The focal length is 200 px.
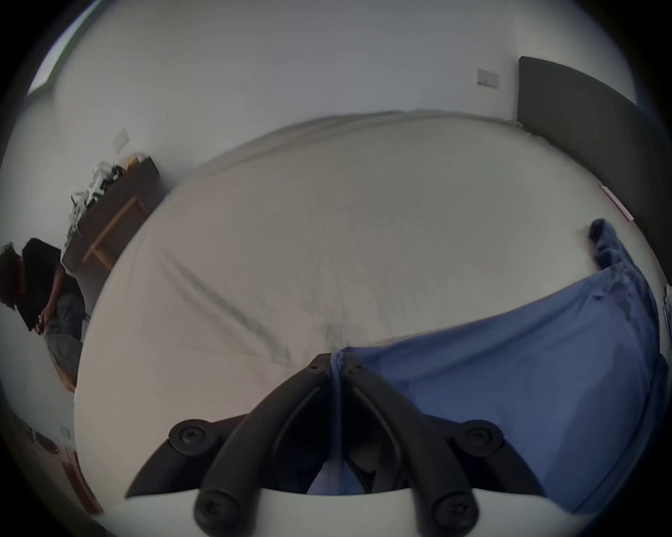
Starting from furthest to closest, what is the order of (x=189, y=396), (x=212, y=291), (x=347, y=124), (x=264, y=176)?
(x=347, y=124), (x=264, y=176), (x=212, y=291), (x=189, y=396)

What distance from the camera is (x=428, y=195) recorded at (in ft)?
0.901

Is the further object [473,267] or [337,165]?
[337,165]

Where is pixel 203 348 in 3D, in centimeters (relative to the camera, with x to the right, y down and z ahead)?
(-15.4, 9.2, 18.7)

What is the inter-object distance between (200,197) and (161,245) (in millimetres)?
197

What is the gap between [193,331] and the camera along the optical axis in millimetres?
203

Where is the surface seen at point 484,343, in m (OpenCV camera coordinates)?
(0.126, 0.063, 0.131)

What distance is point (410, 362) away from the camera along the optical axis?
0.139 m

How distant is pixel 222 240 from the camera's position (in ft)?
1.002

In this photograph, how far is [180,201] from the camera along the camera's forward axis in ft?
1.761

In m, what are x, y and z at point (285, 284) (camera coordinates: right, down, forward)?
(-0.058, 0.017, 0.222)

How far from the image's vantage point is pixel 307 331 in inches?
7.16

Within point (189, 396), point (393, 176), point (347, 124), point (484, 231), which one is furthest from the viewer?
point (347, 124)

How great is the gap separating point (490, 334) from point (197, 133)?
1313 mm

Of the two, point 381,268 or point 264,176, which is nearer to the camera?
point 381,268

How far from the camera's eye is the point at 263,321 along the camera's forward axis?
196 millimetres

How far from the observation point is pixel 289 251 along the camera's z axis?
252 millimetres

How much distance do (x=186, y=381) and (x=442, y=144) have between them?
0.691 meters

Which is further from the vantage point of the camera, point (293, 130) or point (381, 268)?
point (293, 130)

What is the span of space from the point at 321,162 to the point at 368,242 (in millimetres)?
294

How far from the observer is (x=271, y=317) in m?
0.197

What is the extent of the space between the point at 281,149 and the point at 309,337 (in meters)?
0.629

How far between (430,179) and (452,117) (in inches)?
28.63
